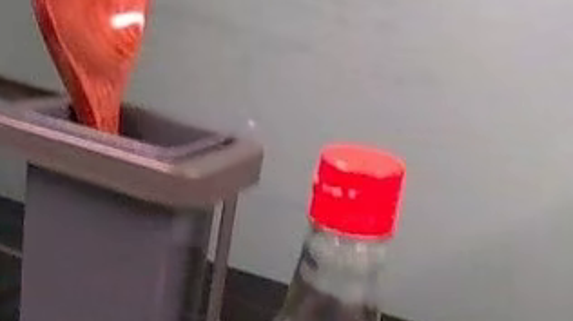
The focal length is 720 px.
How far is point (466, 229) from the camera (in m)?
0.789
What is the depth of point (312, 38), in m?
0.788
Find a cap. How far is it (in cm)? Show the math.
Position in the image: (356, 194)
Opposite edges: (313, 182), (399, 199)
Apparent span = √((399 − 313)² + (199 − 182)²) = 88 px
True span ≈ 2.8 cm
Depth = focal length × true span ÷ apparent span = 720 × 2.8 ÷ 88 = 22.9 cm
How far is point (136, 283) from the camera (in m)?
0.246
